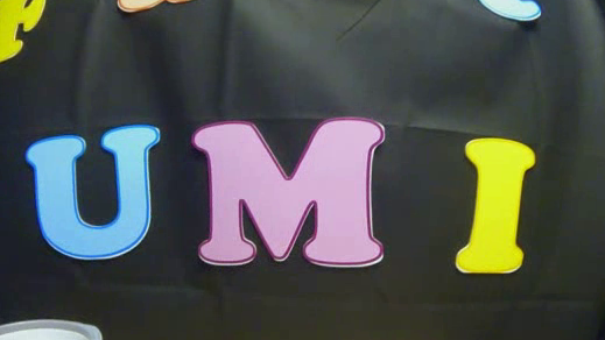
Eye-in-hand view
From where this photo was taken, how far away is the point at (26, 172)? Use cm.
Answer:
51.3 cm
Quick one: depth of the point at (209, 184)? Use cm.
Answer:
50.5 cm
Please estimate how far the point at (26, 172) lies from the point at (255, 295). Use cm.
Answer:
45.8 cm
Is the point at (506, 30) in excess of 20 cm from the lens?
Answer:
yes
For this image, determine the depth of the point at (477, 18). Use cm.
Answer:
51.9 cm
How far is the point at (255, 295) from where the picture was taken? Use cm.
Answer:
49.9 cm
